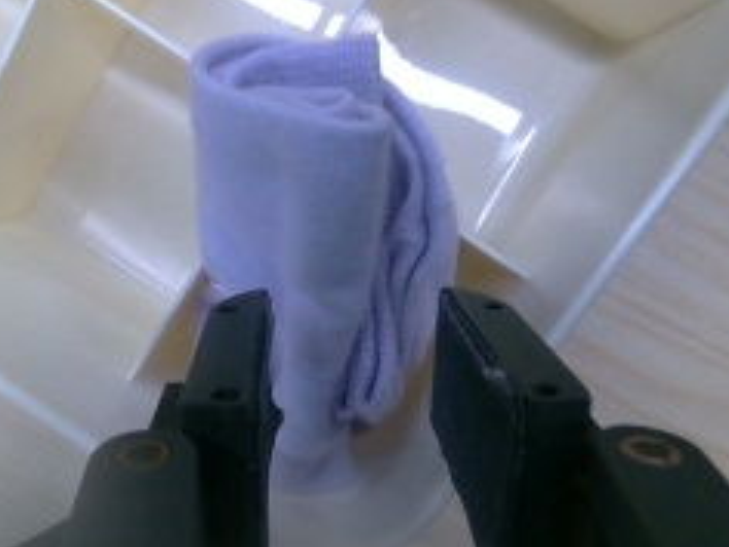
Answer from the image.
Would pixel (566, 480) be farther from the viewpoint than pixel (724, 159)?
nope
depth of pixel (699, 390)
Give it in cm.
about 19.0 cm
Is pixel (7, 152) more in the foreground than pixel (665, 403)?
yep
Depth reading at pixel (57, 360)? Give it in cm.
about 12.6 cm
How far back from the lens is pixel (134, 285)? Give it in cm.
about 18.1 cm
